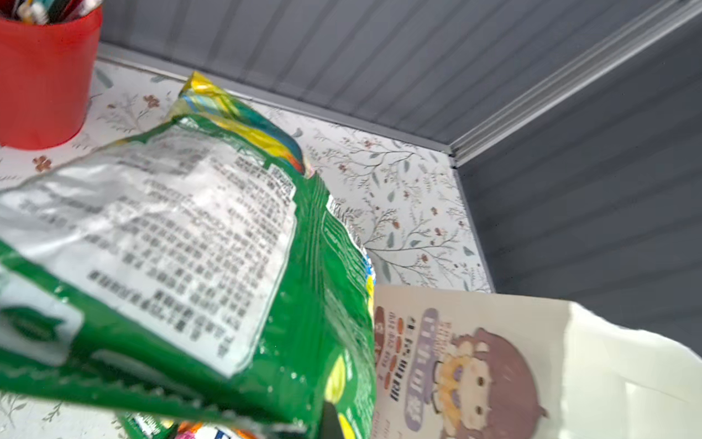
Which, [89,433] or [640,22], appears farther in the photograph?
[640,22]

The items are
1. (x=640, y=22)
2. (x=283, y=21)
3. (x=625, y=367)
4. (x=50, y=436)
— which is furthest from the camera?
(x=640, y=22)

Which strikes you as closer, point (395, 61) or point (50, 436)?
point (50, 436)

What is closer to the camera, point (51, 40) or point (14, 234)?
point (14, 234)

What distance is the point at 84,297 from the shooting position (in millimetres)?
58

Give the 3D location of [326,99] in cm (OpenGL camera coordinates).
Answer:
(-4.8, 19.9, -65.7)

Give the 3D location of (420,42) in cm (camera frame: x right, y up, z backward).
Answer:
(10.2, 25.6, -59.0)

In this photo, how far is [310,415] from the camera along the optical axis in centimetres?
7.3

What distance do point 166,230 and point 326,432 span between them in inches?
2.12

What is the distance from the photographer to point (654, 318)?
2.085 feet

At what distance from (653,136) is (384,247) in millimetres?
453

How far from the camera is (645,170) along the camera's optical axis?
0.66 m

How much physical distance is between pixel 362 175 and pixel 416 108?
0.20m

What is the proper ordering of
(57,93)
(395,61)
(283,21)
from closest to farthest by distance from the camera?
(57,93), (283,21), (395,61)

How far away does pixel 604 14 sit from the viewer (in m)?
0.63

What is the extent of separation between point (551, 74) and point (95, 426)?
84.7cm

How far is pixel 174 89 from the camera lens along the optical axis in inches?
18.32

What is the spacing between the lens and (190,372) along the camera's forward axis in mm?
63

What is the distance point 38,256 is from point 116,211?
0.02m

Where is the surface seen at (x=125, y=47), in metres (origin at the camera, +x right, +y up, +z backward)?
(-0.306, 0.218, -0.463)

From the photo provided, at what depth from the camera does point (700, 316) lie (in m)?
0.60

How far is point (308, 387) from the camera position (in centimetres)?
7.7

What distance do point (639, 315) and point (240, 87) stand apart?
2.307 ft
